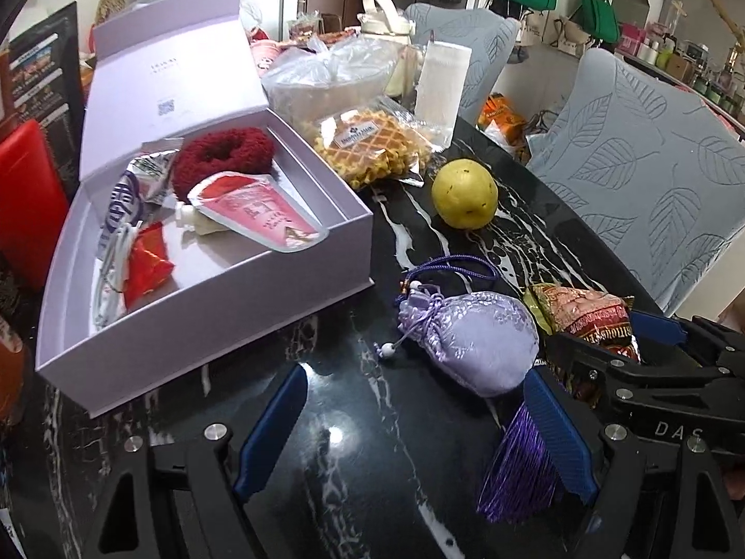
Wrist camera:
Query: What's the distance from my viewpoint to the lilac drawstring sachet at pixel (x=476, y=338)? Use cm.
Result: ~15.2 centimetres
Query: Which one is less deep in the scene, the purple tassel at pixel (x=518, y=468) or the dark red scrunchie at pixel (x=223, y=157)?
Result: the purple tassel
Query: What distance separates the yellow fruit at pixel (x=466, y=193) from the camera? Use cm.
Result: ~22.3 centimetres
Query: open gripper how much for the yellow fruit at pixel (x=466, y=193)? Use cm.
Result: ~5.1 centimetres
Query: Which of these is closer to the viewer: the paper roll at pixel (x=443, y=85) or the open lilac box at pixel (x=233, y=333)?
Result: the open lilac box
